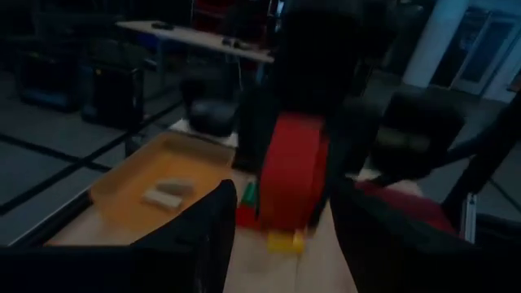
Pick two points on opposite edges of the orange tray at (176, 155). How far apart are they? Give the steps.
Actual size ≈ 27.6 cm
Opposite edges: (105, 220), (211, 143)
Size in pixels = √((211 - 105)² + (220 - 143)²) = 131 px
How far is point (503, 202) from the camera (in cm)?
232.2
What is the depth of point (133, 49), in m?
3.234
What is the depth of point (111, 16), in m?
3.049
